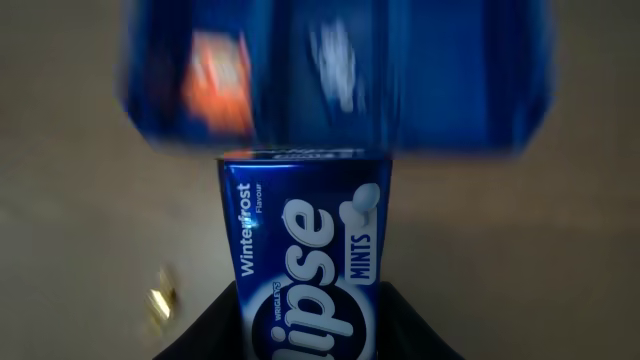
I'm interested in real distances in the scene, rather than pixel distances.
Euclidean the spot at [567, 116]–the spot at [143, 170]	33.5 cm
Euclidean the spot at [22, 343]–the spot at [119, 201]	13.4 cm
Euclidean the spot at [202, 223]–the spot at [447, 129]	20.1 cm
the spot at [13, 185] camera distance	27.0 cm
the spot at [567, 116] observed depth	24.7 cm
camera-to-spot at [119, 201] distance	26.3 cm
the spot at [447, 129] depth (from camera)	24.4 cm
